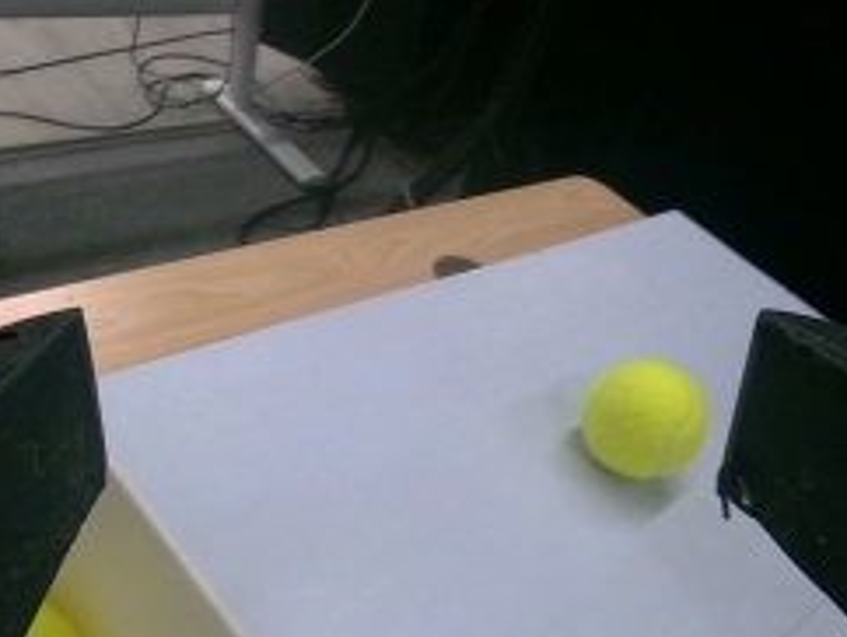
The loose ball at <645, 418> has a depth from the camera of 39.3 cm.
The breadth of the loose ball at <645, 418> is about 6.6 cm.
